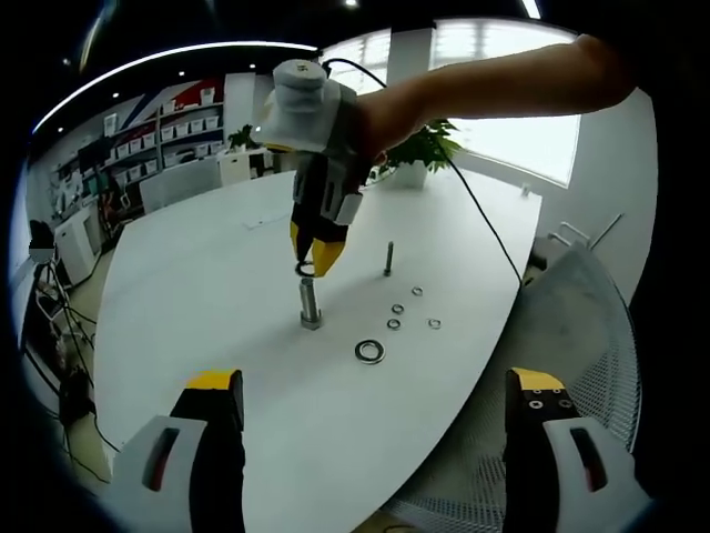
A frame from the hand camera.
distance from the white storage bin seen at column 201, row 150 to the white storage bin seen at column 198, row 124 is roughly 56 cm
